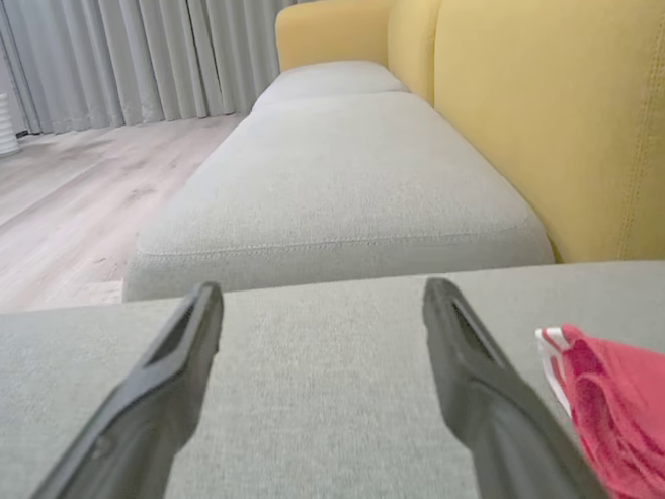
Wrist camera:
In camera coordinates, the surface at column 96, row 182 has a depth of 224.2 cm.
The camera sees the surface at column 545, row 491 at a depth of 6.2 cm.
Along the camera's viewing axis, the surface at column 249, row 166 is 83.6 cm out.
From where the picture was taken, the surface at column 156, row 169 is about 235.6 cm away.
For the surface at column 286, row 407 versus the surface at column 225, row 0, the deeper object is the surface at column 225, row 0.
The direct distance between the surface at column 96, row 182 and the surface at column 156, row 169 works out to 27.3 cm.
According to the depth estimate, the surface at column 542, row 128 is 69.4 cm from the camera.
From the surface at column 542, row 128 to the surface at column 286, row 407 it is 57.9 cm.
